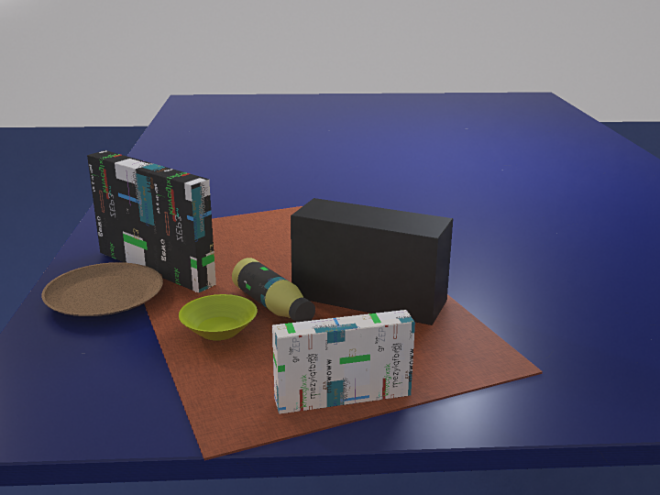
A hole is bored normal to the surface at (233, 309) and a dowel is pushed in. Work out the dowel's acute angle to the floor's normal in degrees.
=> About 46°.
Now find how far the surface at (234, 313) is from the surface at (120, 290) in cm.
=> About 17.6 cm.
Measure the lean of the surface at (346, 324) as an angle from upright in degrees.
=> About 89°.
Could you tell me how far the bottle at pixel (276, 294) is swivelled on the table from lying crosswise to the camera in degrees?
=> About 53°.
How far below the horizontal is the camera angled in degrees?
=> About 24°.
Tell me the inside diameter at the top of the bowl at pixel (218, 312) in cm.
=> About 8.7 cm.
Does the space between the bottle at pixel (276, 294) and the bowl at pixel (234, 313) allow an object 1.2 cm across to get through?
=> Yep.
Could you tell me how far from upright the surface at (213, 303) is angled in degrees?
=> About 41°.
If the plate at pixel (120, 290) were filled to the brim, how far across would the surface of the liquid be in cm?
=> About 14.5 cm.
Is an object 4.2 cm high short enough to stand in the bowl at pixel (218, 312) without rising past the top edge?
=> Nope.
